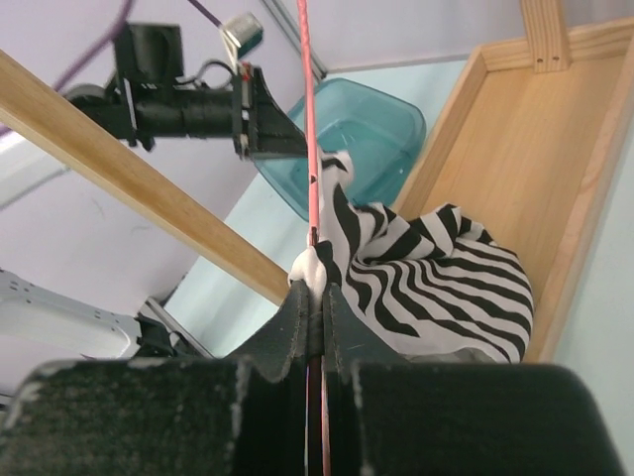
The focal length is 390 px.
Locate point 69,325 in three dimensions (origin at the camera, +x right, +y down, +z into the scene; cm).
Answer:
(-32.5, 11.0, 49.5)

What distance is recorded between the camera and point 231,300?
0.733 m

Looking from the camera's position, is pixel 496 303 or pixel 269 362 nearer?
pixel 269 362

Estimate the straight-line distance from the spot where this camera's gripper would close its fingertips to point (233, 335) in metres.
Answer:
0.571

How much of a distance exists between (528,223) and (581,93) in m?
0.219

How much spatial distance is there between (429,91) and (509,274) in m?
0.453

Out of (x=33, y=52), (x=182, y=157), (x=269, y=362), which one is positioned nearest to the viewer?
(x=269, y=362)

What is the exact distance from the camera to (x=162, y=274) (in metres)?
0.918

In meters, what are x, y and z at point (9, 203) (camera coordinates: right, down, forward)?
(-0.331, -0.039, 0.407)

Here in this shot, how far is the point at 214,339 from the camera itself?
703mm

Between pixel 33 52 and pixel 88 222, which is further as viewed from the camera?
pixel 88 222

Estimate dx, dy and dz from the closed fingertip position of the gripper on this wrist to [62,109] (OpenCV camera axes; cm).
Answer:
(-10.0, -6.8, 0.1)

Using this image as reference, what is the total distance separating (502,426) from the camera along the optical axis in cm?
3.0

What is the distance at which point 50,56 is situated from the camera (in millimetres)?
681

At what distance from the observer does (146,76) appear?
40.3 cm

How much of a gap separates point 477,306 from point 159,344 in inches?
17.96

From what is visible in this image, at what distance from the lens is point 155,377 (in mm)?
33

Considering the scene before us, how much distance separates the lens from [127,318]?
0.571 m

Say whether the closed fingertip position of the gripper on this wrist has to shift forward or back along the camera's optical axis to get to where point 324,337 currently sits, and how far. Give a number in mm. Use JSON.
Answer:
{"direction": "back", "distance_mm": 56}

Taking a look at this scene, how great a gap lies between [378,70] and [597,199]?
59.7cm

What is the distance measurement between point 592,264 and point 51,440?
1.635 feet

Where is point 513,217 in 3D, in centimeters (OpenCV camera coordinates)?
(24.7, -2.9, 49.4)

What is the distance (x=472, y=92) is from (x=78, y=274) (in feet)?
2.725

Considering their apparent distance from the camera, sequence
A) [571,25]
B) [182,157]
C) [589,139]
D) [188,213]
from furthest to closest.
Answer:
[182,157] → [571,25] → [589,139] → [188,213]

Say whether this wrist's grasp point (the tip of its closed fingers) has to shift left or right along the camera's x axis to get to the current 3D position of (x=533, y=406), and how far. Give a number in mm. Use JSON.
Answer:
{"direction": "right", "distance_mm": 19}

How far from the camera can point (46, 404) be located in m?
0.032

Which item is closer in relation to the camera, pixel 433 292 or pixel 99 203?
pixel 433 292
